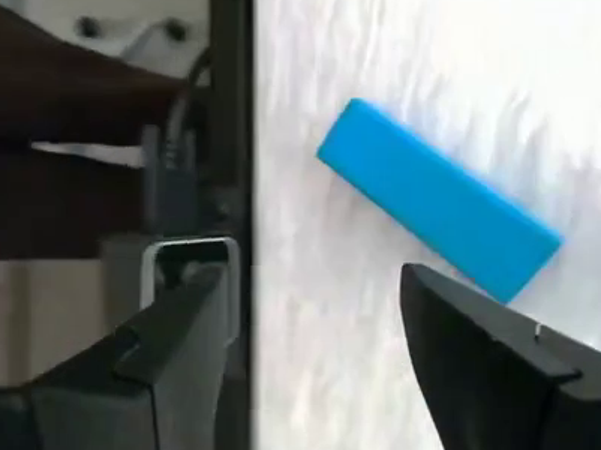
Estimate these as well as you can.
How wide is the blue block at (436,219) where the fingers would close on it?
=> 25 mm
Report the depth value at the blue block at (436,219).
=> 146 mm
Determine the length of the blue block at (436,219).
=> 75 mm
